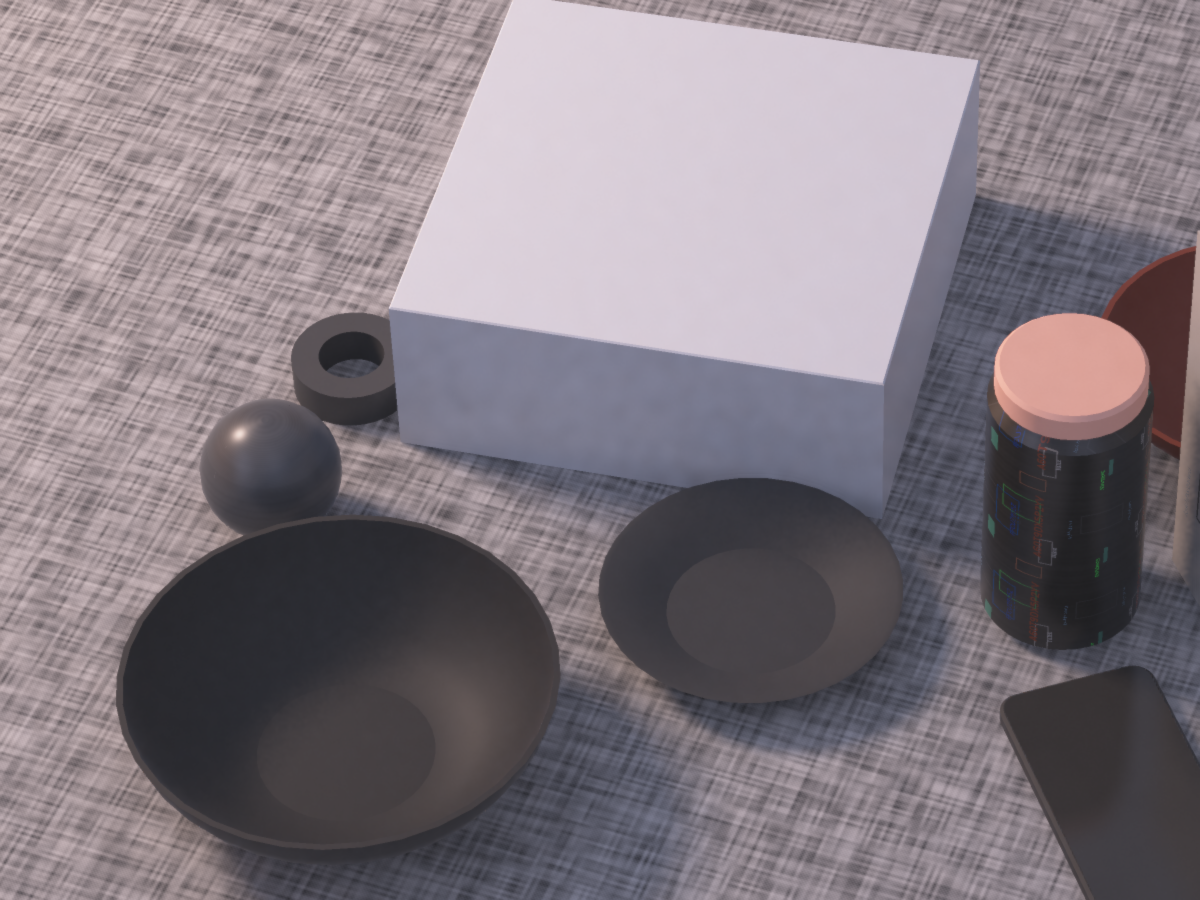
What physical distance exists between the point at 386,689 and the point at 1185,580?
37.4 centimetres

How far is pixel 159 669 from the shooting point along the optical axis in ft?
7.125

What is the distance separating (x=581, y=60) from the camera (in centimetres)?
236.5

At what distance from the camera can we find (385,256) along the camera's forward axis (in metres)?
2.405

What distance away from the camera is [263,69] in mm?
2506

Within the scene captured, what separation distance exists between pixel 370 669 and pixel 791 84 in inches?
14.58

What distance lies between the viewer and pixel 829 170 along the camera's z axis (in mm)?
2304

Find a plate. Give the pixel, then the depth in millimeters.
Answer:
[750, 590], 2235 millimeters

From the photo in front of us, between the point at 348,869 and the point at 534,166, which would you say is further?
the point at 534,166

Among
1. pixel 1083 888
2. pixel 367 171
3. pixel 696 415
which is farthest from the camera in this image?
pixel 367 171

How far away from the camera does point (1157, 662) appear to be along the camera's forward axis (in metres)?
2.201

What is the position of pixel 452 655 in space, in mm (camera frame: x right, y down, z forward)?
(-67, 94, 2199)

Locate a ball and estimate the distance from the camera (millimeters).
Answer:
(269, 466), 2225 millimeters

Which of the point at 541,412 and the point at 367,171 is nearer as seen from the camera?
the point at 541,412

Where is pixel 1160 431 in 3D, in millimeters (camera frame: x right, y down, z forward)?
(266, -9, 2288)

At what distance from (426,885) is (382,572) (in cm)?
16.4

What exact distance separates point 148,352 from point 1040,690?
1.590 ft

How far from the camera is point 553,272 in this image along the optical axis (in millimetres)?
2262

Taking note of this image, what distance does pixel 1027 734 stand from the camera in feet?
7.096
